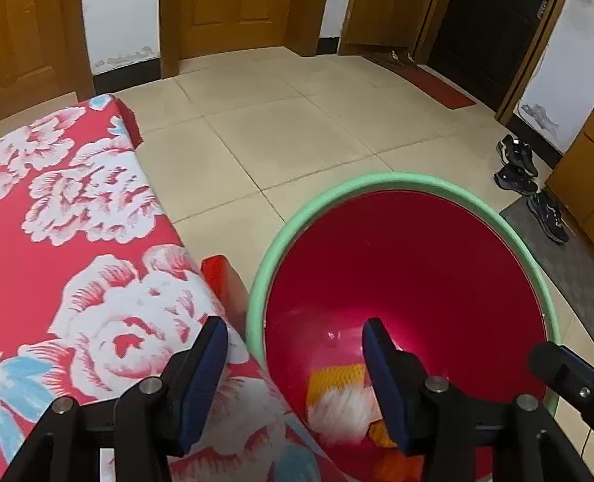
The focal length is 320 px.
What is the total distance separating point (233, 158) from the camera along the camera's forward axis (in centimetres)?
105.6

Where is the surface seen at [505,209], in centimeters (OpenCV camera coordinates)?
(86.0, -13.1, 111.1)

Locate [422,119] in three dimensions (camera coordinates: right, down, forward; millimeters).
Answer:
(649, -629, 1473)

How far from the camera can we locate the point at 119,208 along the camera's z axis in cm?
16.9

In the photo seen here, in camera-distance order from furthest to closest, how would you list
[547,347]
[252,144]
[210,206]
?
[252,144] → [210,206] → [547,347]

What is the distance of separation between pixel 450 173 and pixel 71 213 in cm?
133.4

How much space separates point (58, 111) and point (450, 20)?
8.587 ft

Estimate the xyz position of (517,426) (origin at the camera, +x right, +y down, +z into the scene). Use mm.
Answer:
(54, 46, 54)

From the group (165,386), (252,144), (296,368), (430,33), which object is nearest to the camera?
(165,386)

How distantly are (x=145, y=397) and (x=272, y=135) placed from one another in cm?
118.7

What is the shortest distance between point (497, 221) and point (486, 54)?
2.308 meters

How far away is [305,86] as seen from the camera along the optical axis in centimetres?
148.4

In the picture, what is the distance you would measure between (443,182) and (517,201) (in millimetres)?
1256

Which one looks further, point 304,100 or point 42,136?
point 304,100

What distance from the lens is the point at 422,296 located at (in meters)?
0.342

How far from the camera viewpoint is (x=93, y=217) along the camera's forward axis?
16.2cm

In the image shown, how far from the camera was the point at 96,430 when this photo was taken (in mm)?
61

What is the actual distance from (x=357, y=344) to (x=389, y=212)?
0.217 meters

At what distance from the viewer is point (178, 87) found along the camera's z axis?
4.381 ft

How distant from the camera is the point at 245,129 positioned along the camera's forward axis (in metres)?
1.173

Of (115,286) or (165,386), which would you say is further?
(115,286)

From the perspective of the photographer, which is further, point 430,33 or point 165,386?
point 430,33

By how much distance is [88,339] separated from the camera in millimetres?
120
